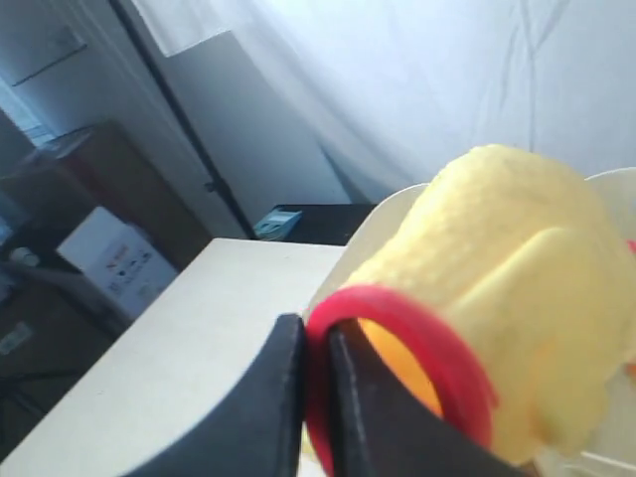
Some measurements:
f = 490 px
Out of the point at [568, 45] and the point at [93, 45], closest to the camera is the point at [568, 45].
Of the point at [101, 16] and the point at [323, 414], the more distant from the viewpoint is the point at [101, 16].
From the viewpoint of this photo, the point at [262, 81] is 1.0 m away.
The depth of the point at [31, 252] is 1.7 m.
